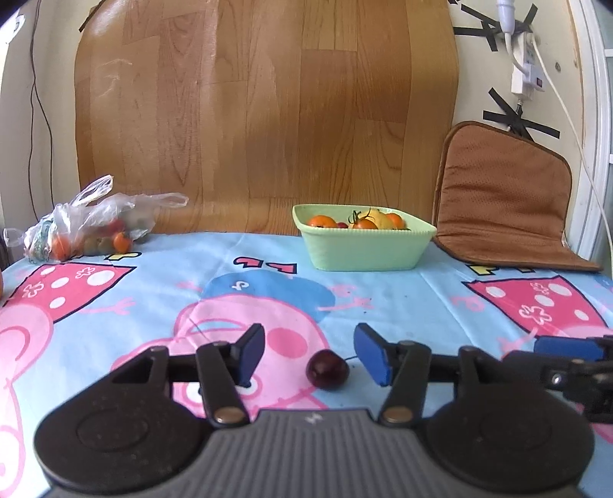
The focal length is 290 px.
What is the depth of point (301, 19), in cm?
34.2
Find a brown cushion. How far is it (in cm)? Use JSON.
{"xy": [503, 189], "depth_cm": 45.0}
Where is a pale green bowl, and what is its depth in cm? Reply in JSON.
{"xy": [335, 249], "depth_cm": 31.3}
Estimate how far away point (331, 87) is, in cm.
39.3
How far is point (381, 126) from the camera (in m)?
0.429
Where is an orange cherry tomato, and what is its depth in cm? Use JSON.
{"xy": [324, 222], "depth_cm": 32.7}
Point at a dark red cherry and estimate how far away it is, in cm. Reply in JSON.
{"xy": [326, 369], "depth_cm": 16.1}
